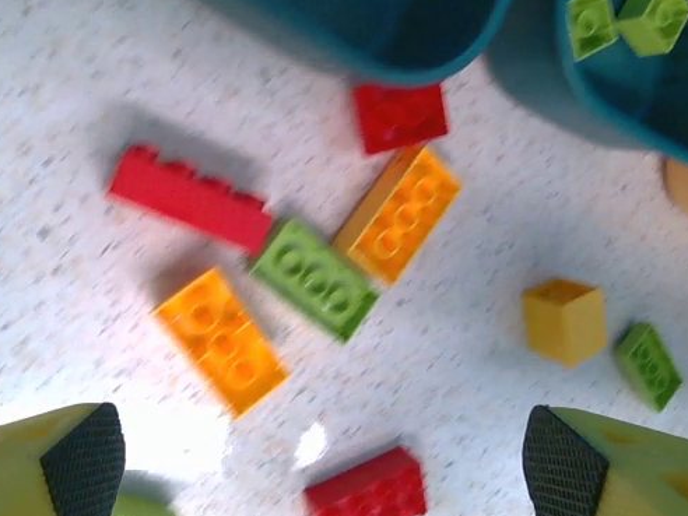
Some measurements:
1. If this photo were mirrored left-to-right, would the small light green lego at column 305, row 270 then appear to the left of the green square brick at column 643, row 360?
no
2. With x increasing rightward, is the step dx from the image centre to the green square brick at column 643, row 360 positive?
yes
